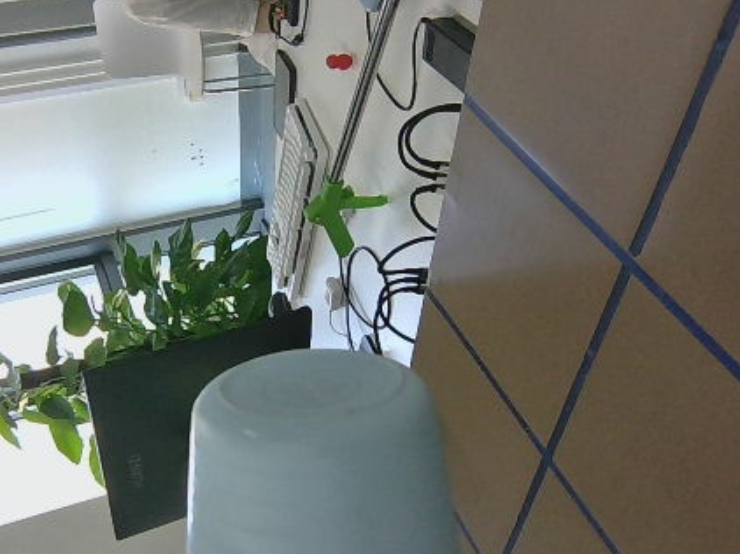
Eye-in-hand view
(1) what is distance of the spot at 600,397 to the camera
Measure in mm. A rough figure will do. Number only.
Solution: 669
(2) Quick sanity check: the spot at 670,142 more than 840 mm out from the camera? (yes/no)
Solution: no
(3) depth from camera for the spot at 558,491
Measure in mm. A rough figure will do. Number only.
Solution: 765
